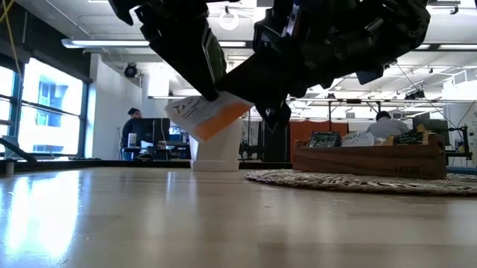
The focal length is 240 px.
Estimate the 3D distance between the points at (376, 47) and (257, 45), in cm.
14.9
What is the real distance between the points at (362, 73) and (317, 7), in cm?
16.7
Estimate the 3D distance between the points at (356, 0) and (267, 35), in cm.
15.6
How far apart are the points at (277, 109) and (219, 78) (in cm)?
8.4
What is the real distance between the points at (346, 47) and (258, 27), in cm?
11.1
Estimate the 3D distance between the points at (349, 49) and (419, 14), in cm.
11.3
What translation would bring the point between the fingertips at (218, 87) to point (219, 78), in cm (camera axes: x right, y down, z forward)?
0.1, -0.8, -0.6
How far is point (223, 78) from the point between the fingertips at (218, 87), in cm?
1.2
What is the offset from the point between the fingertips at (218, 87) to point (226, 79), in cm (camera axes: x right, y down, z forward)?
0.9, -0.7, -0.8
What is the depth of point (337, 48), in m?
0.282
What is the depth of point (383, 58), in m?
0.333
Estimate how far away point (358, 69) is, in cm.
31.4
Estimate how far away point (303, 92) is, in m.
0.297
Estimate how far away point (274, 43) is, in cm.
25.4
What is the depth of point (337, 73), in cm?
29.7
